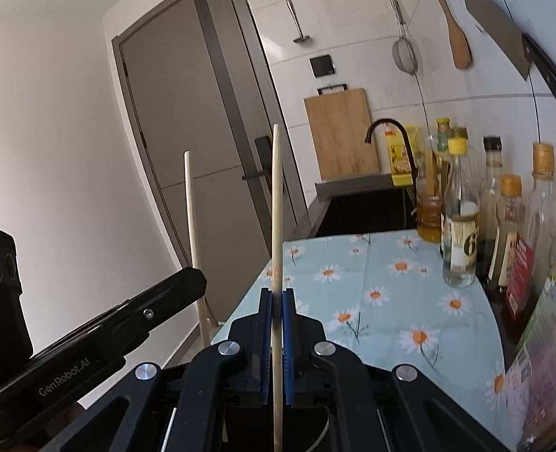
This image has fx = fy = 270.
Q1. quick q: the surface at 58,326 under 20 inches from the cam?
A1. no

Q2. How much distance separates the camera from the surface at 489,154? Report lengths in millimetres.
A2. 300 millimetres

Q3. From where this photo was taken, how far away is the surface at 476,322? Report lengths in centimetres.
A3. 29.3 centimetres

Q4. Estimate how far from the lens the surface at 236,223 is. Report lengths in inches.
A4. 56.8 inches

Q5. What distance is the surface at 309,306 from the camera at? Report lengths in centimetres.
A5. 47.0 centimetres

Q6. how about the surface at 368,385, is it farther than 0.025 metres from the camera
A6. yes

